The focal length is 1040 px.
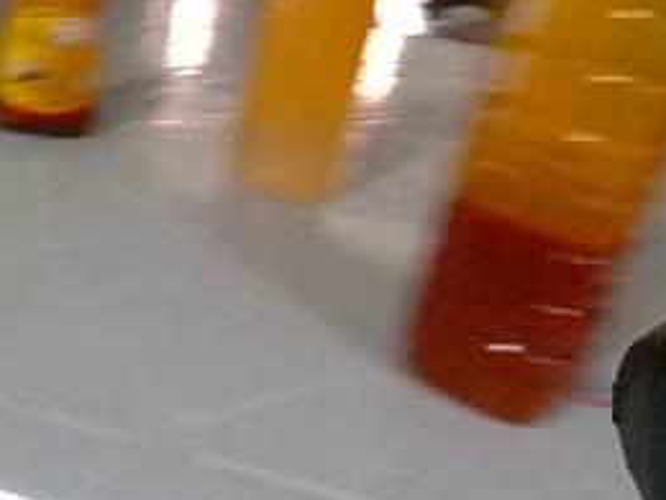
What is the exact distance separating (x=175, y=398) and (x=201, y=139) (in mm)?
259

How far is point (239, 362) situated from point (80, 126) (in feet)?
0.68

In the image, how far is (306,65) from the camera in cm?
46.5

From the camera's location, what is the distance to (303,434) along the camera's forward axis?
0.30 meters

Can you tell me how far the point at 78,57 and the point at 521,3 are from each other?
0.791ft

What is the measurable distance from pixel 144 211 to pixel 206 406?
153 mm

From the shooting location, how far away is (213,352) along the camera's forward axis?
33.3 centimetres

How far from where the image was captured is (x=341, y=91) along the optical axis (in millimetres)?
467

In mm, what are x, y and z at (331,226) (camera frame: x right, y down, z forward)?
(-1, -10, 468)

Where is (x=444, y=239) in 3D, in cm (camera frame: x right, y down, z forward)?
(3.4, -0.3, 33.5)

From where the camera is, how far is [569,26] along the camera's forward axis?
0.30 meters

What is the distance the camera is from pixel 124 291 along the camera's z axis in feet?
1.18

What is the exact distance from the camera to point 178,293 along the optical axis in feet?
1.21

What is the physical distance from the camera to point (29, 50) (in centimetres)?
47.0

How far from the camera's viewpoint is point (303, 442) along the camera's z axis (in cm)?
29.6

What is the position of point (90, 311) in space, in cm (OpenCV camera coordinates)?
(-8.1, 2.1, 34.1)

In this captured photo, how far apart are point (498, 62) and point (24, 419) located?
171 millimetres

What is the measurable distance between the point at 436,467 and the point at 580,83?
0.375 feet
